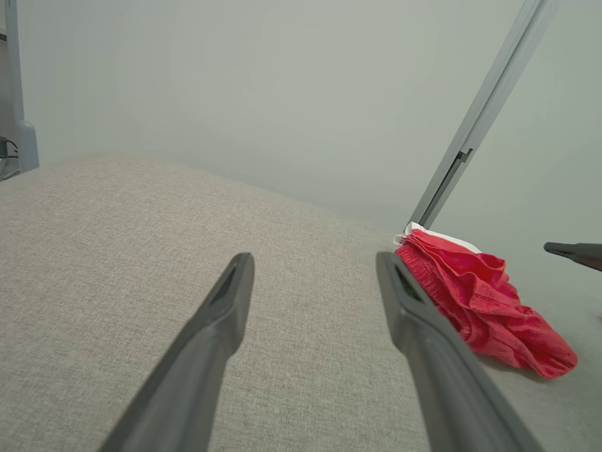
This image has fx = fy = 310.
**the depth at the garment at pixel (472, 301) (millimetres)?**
Roughly 247 mm.

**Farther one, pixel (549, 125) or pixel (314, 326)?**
Pixel (549, 125).

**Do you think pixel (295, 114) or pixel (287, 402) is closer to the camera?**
Pixel (287, 402).

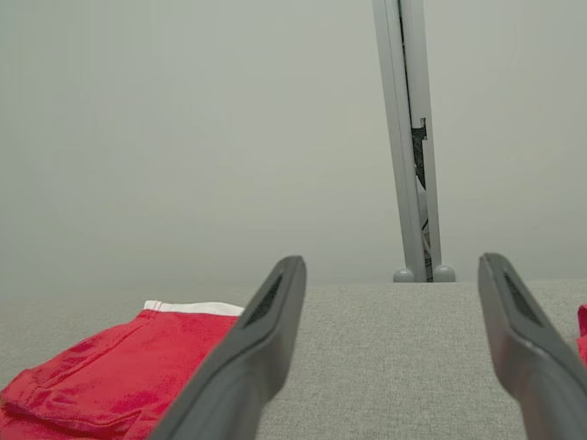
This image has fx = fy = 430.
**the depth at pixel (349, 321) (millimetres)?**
Roughly 406 mm.

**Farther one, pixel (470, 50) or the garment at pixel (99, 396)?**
Pixel (470, 50).

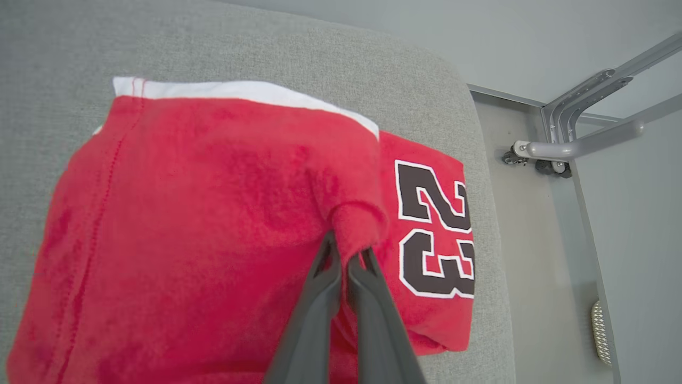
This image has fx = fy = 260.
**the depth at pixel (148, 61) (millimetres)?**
Roughly 184 mm.

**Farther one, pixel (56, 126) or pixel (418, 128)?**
Pixel (418, 128).

